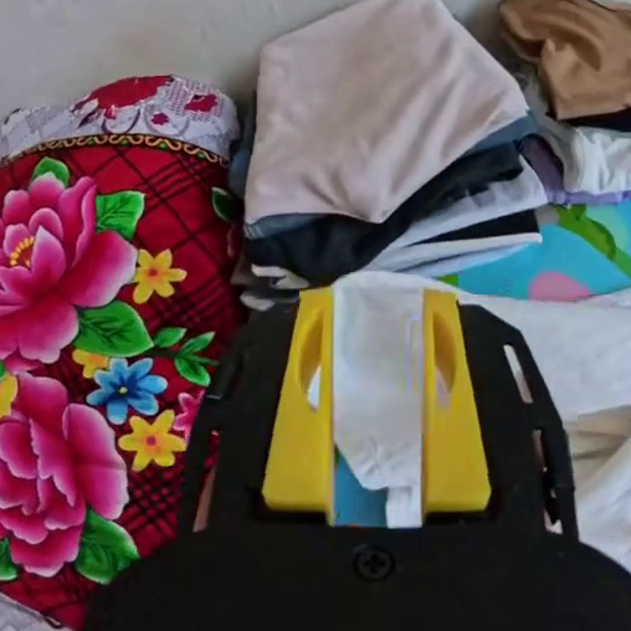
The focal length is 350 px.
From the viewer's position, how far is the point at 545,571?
0.132 ft

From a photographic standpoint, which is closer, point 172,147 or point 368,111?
point 368,111

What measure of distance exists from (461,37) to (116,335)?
0.612m

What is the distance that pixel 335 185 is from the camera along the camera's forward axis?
0.378 metres

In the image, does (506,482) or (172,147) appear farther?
(172,147)

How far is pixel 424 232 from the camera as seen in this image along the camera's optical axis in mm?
419

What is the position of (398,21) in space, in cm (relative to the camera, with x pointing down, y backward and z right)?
(-42.7, -38.7, 10.2)

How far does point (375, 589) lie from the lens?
0.045 m

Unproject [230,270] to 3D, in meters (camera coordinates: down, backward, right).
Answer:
(-0.070, -0.550, -0.136)

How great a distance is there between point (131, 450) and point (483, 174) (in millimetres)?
558

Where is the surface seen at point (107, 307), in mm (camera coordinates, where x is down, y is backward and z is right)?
(-7, -472, -306)

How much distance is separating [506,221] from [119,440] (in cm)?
57.3

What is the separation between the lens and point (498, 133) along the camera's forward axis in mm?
319

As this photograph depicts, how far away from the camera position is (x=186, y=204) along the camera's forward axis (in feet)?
1.751

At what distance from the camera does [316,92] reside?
0.440m

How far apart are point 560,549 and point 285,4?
0.780 m

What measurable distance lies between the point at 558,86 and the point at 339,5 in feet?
1.433

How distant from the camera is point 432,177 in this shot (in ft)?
1.157

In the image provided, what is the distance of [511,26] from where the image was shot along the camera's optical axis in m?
0.417

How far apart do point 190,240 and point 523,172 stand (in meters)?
0.492
